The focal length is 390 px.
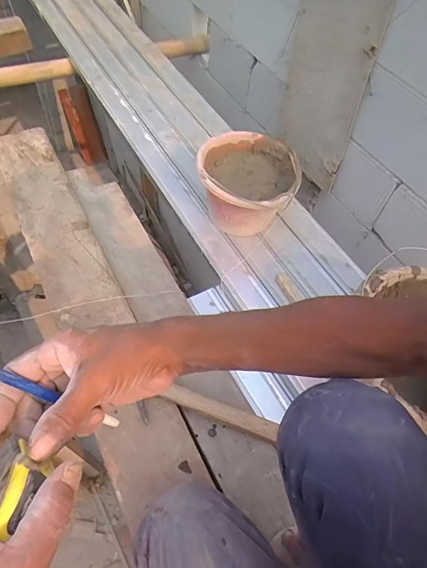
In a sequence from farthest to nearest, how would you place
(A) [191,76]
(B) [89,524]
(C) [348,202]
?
1. (B) [89,524]
2. (A) [191,76]
3. (C) [348,202]

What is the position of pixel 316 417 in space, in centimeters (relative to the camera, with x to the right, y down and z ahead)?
(8.3, 10.8, 31.1)

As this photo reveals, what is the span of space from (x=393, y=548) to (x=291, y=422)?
11.3 centimetres

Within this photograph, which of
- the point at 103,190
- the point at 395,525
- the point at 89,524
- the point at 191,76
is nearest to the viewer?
the point at 395,525

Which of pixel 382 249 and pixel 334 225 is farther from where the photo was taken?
pixel 334 225

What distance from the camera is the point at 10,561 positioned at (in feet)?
0.670

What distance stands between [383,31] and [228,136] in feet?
1.827

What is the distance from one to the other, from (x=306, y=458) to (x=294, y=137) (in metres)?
1.265

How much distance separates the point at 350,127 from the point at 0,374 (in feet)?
3.694

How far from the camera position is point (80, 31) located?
1584mm

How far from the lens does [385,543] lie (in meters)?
0.292

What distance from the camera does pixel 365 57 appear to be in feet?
3.396

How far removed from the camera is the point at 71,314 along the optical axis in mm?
766

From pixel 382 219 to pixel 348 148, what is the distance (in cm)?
25.7

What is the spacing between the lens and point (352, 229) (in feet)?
3.877

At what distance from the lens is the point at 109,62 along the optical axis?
1.452 m

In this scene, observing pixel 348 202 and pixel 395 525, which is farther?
pixel 348 202

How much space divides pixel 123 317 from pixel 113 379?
48.2 cm

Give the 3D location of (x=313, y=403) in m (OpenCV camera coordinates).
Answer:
(0.085, 0.101, 0.328)

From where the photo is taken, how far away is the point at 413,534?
11.54 inches

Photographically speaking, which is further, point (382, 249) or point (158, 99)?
point (158, 99)

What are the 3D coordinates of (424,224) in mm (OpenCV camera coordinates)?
(527, -148, 966)

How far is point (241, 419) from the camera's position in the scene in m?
0.669
